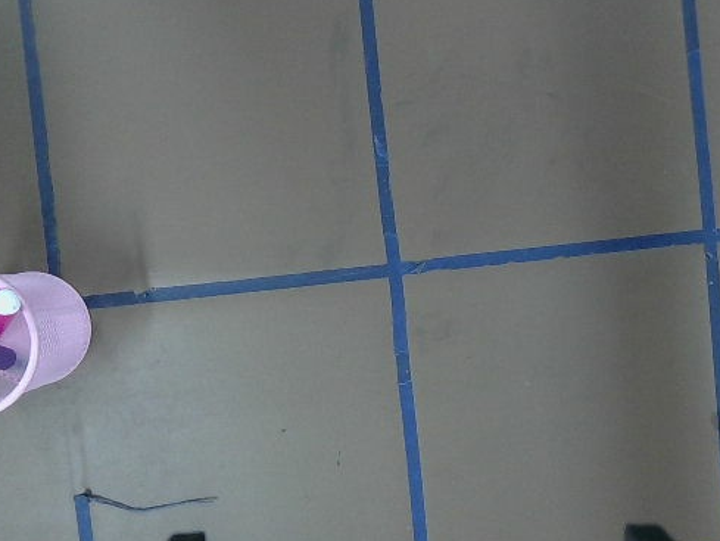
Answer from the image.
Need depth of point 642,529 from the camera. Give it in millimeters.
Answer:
138 millimeters
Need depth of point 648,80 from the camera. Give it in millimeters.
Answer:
514 millimeters
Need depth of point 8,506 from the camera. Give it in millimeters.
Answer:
499 millimeters
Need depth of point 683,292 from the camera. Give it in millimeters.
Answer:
514 millimeters
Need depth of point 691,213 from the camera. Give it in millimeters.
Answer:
514 millimeters
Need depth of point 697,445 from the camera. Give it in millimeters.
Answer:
515 millimeters
